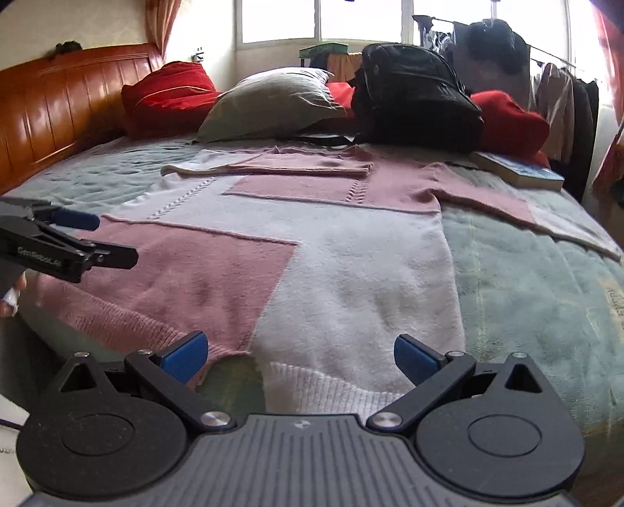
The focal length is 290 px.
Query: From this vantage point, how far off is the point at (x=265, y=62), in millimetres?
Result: 2202 mm
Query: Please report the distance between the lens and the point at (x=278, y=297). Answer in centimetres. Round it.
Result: 22 cm
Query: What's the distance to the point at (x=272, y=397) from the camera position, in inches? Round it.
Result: 6 in
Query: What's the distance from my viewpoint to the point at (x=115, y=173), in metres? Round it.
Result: 0.56 m
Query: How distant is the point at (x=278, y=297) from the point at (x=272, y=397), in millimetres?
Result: 78 mm
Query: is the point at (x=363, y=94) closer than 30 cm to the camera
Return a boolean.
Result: false
